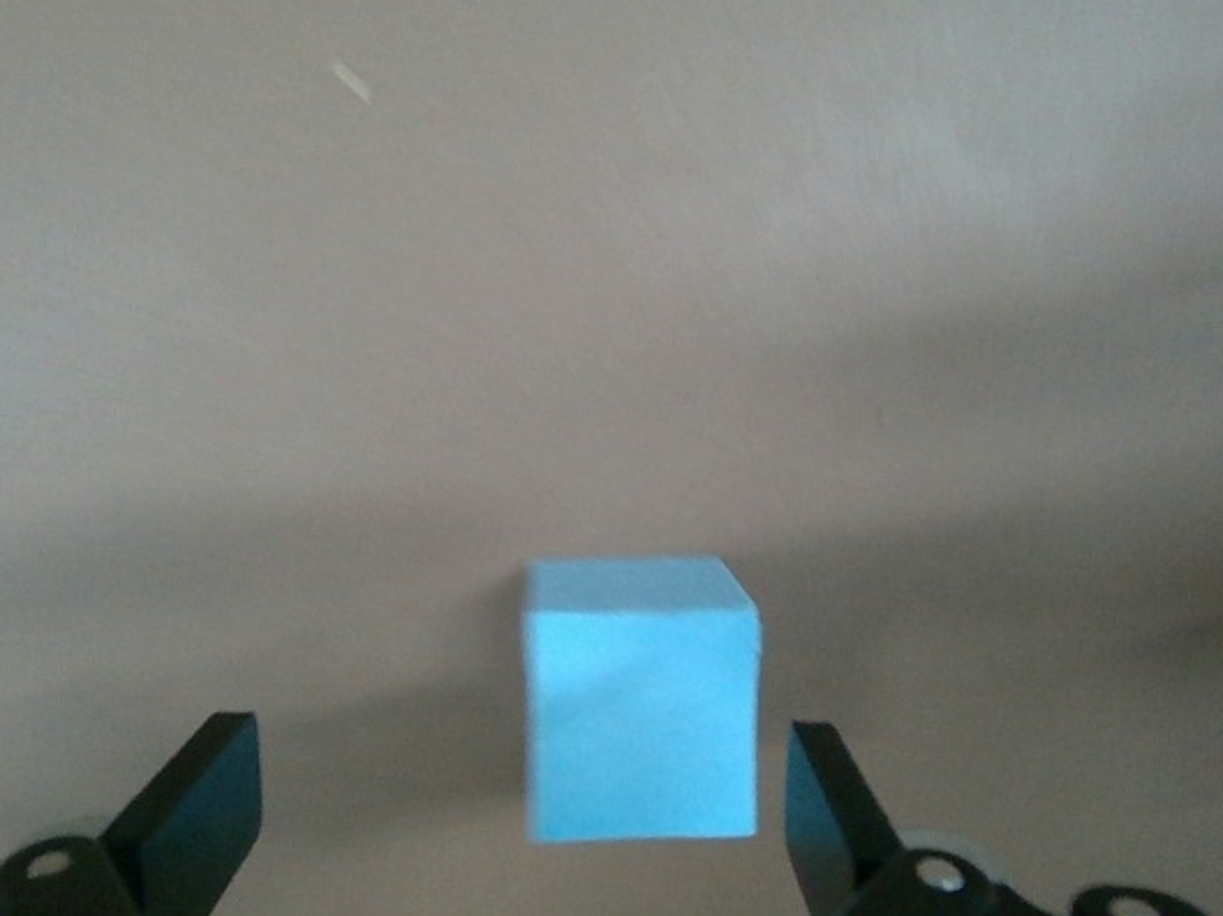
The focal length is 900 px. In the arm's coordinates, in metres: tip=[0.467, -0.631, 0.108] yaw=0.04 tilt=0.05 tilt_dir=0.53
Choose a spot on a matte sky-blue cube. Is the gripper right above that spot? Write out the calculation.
Matte sky-blue cube: at (641, 697)
Going straight down, the gripper lands at: (530, 661)
Gap right in the picture: about 0.028 m
Gap up in the picture: about -0.009 m
Picture right, in the arm's axes = (cos(yaw), sin(yaw)) = (cos(0.04), sin(0.04)) = (0.999, 0.040)
Picture up, in the arm's axes = (-sin(yaw), cos(yaw)) = (-0.040, 0.999)
Move = gap right * picture right + gap up * picture up = 0.028 * (0.999, 0.040) + (-0.009) * (-0.040, 0.999) = (0.028, -0.008) m
New position = tip + move = (0.467, -0.631) + (0.028, -0.008) = (0.495, -0.639) m
Length of the move = sqrt(0.028^2 + (-0.008)^2) = 0.029 m
Lined up (within 0.02 m)? 0.029 >= 0.02, so no
